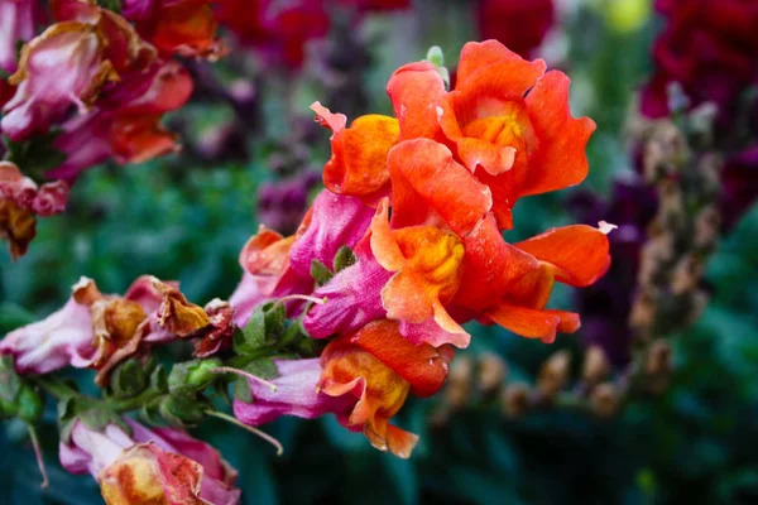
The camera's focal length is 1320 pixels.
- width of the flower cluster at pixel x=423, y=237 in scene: 2.3 in.
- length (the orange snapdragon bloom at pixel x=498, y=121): 1.5 in.
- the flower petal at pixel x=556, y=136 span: 0.8 in.
